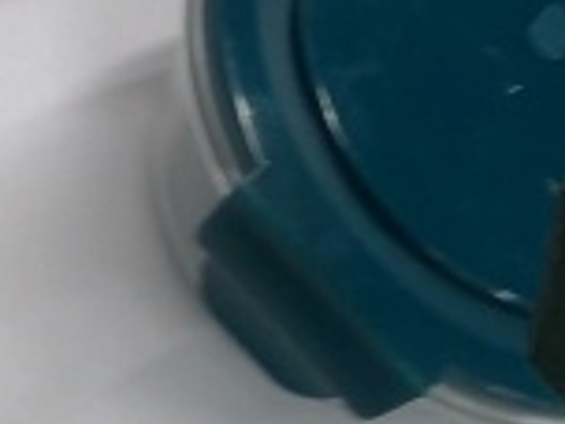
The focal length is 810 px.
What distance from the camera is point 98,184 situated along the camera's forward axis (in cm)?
20.9

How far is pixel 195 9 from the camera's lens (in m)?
0.164

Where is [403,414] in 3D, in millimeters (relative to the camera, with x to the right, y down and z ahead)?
(32, 56, 229)

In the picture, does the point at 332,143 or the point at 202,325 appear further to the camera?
the point at 202,325

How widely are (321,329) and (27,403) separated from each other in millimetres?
72

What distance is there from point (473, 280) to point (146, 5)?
13.5 centimetres

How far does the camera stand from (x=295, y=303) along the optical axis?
5.98 inches

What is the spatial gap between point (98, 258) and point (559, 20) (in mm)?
130

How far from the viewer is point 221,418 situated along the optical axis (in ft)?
0.655

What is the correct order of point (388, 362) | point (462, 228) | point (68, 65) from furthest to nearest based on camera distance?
point (68, 65) → point (462, 228) → point (388, 362)

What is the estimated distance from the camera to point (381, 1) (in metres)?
0.186

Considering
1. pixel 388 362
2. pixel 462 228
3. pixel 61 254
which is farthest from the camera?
pixel 61 254

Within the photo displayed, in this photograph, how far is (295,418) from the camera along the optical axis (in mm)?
211

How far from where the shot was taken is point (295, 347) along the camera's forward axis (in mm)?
158

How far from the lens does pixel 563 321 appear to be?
10.2cm

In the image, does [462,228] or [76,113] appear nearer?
[462,228]

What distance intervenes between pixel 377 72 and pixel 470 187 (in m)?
0.030

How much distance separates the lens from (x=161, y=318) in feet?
0.664

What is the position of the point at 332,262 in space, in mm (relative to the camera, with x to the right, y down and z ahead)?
(8, 9, 149)

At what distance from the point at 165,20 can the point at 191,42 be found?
0.287 feet

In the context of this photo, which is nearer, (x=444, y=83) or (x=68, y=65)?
(x=444, y=83)

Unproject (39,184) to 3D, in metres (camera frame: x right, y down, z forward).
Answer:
(-0.062, -0.007, 0.200)
